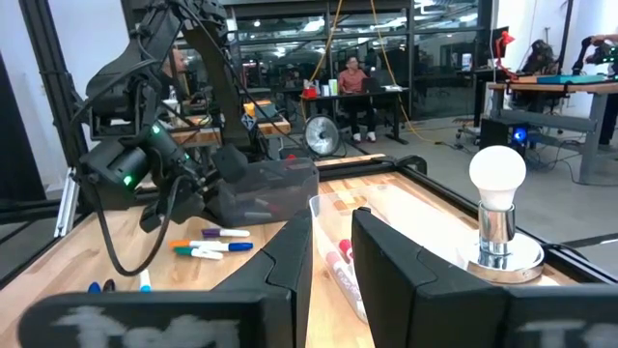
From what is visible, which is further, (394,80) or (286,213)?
(394,80)

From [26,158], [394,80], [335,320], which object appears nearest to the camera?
[335,320]

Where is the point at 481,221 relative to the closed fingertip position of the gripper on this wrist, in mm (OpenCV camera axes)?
(206, 44, 280)

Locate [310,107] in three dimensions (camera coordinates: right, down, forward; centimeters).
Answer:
(3.0, -73.6, 363.9)

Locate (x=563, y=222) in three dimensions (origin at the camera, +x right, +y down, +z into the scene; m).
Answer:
(1.773, 0.356, 2.155)

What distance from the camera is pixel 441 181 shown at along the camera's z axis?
9.258ft

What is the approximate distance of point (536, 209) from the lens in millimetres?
2373

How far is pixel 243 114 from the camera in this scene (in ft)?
2.21

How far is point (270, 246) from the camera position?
7.6 centimetres

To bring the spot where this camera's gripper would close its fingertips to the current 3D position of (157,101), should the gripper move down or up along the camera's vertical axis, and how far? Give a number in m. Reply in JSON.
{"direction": "up", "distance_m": 0.109}

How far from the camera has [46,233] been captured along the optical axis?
604 mm

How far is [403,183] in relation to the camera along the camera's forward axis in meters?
0.72

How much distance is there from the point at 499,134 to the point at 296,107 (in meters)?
2.18

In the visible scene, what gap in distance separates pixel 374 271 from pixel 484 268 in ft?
1.18

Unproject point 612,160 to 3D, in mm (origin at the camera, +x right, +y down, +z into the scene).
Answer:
(2976, -101, 3037)

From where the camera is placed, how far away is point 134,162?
1.269 ft

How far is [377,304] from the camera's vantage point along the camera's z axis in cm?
8.0

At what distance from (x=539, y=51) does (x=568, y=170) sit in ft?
3.96

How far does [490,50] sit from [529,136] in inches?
49.97

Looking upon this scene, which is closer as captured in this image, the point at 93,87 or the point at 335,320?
the point at 335,320

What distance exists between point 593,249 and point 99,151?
8.092 feet

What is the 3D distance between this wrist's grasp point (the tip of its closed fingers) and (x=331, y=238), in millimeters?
408

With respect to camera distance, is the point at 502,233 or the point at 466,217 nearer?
the point at 502,233

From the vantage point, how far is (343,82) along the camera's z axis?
3.63 meters

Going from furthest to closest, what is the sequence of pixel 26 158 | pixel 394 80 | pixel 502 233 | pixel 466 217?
pixel 394 80, pixel 26 158, pixel 466 217, pixel 502 233

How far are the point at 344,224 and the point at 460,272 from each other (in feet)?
1.61

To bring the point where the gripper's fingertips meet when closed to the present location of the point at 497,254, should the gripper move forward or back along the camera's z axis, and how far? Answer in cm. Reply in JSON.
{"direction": "forward", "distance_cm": 26.5}
